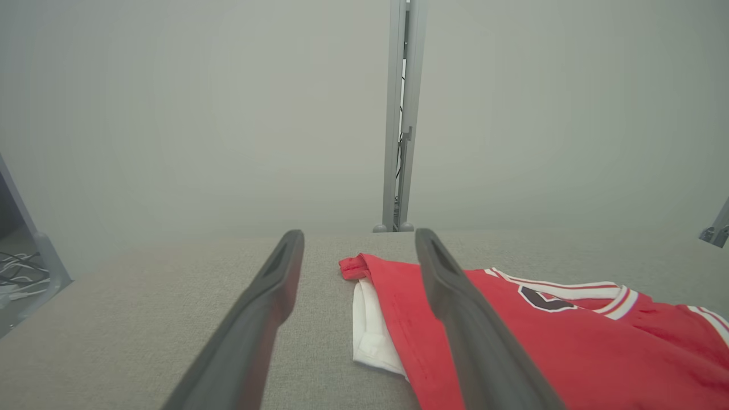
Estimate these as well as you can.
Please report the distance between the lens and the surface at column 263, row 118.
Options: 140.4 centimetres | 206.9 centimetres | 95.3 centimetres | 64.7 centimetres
64.7 centimetres
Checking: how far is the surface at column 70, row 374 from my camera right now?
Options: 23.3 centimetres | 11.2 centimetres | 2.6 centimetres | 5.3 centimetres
23.3 centimetres
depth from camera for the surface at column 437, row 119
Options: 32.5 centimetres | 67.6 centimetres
67.6 centimetres
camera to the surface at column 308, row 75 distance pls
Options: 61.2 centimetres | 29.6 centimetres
61.2 centimetres
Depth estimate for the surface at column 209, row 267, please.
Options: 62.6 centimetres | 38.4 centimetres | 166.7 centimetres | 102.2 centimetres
38.4 centimetres
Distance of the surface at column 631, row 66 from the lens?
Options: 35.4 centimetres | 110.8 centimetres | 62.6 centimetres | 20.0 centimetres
62.6 centimetres
